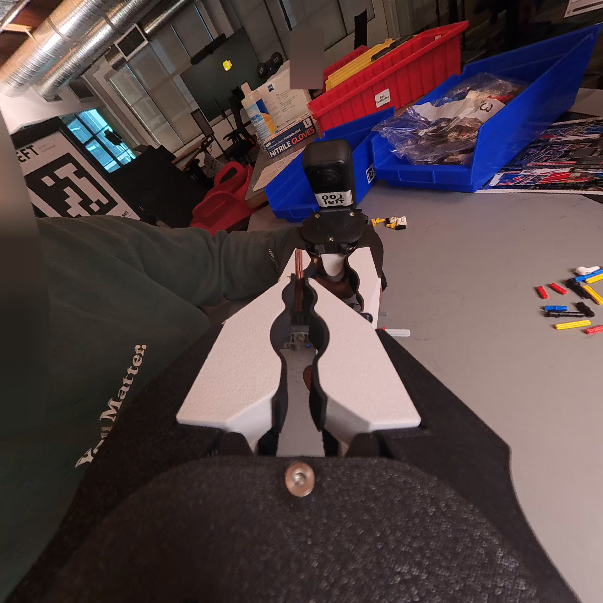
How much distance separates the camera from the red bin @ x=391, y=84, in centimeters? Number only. 69.1
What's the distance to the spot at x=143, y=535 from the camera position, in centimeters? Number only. 4.2
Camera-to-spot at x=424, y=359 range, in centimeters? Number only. 27.6
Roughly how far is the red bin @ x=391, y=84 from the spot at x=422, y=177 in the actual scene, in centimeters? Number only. 44.6
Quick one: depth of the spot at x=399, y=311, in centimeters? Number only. 33.1
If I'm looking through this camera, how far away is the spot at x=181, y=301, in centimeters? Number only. 39.0
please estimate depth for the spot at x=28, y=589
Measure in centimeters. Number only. 4.0
